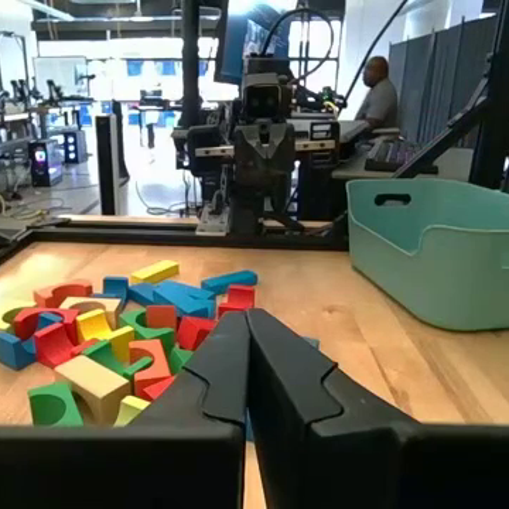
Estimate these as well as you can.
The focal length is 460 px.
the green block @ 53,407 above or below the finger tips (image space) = below
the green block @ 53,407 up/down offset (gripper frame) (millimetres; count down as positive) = 166
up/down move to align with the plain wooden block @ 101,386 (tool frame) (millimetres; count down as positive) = 157
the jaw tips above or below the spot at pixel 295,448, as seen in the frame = above
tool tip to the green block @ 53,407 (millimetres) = 278
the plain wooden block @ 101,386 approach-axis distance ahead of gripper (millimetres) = 201
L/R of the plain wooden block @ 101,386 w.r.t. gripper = left
